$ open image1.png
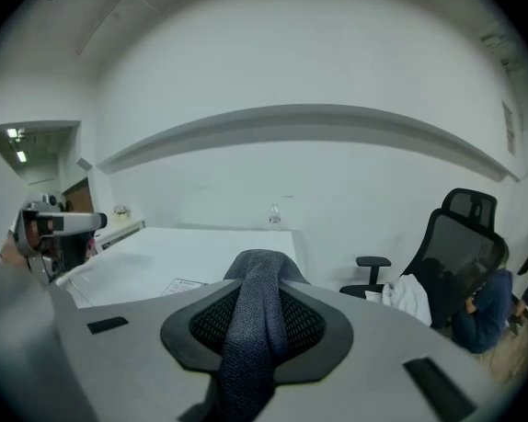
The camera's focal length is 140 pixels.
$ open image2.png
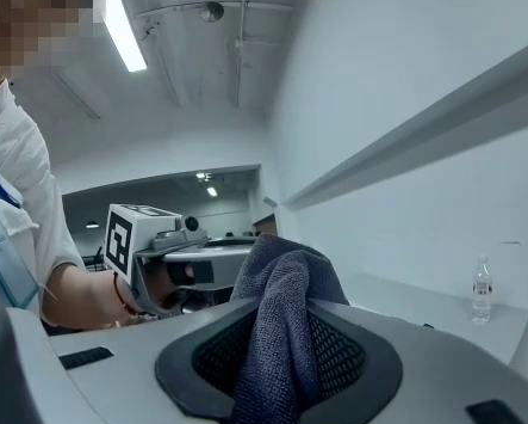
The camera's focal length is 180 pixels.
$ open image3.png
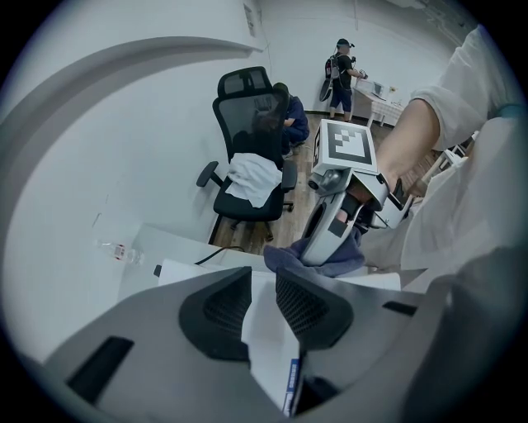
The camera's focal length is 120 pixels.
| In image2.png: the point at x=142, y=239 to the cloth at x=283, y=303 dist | 150 mm |
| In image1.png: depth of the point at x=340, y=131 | 698 mm |
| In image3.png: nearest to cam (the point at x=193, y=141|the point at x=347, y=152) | The point at x=347, y=152 |
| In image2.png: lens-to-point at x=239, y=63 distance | 1797 mm |
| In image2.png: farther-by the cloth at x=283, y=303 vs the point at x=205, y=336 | 27 mm |
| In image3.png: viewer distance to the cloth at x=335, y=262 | 130 mm |
